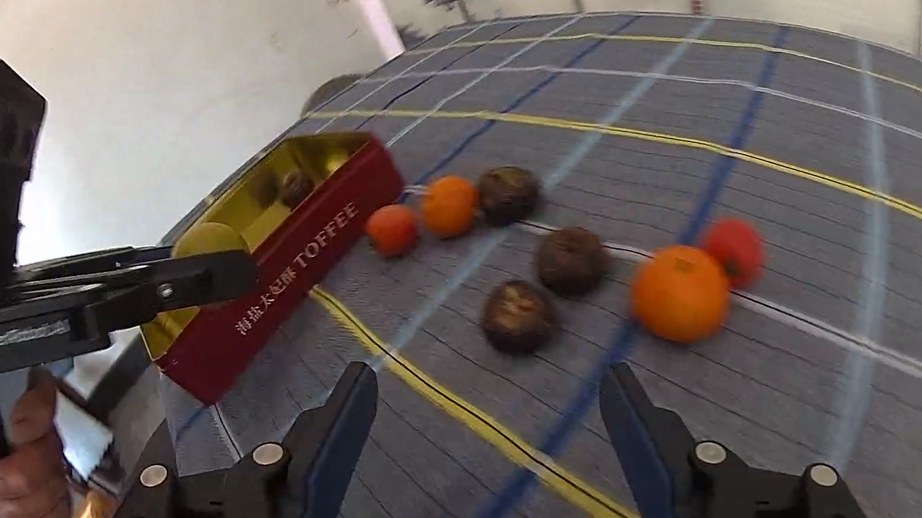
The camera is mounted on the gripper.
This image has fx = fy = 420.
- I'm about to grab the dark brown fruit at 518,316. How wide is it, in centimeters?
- 3.2 cm.
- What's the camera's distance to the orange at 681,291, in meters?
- 0.145 m.
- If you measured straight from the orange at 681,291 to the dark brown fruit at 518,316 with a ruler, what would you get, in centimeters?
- 6.8 cm.
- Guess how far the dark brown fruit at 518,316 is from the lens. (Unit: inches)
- 6.9 in.
